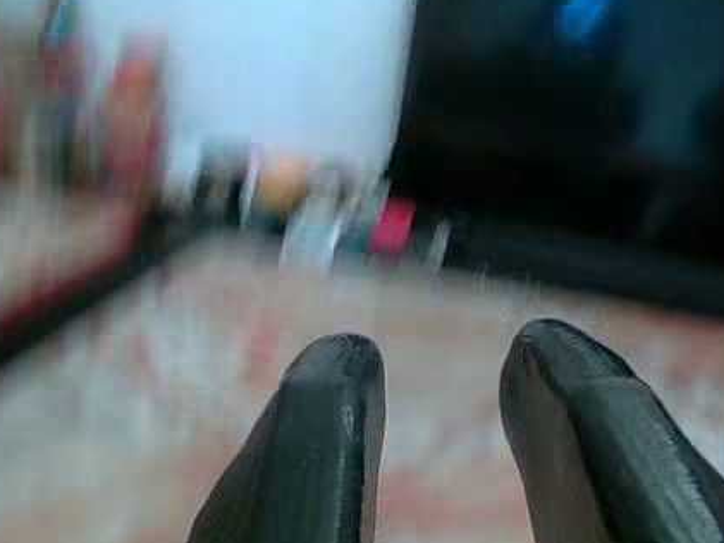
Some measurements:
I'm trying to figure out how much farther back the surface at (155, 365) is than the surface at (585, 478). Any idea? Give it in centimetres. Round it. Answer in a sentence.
I'd say 49 centimeters.
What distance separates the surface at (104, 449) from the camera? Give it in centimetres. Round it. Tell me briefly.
44 centimeters.
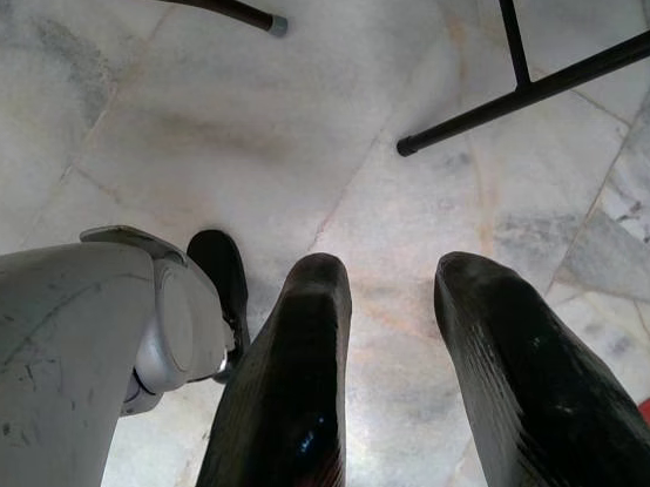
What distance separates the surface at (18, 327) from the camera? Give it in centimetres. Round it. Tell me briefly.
13 centimeters.
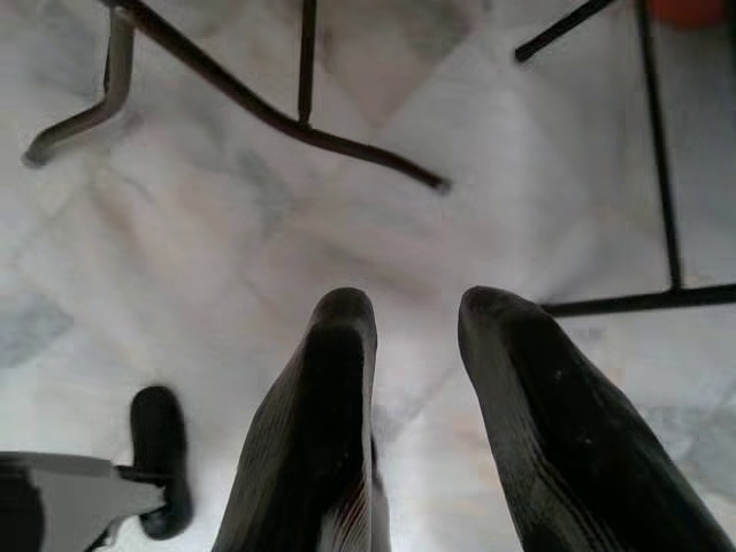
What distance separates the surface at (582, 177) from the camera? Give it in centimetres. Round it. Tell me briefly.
78 centimeters.
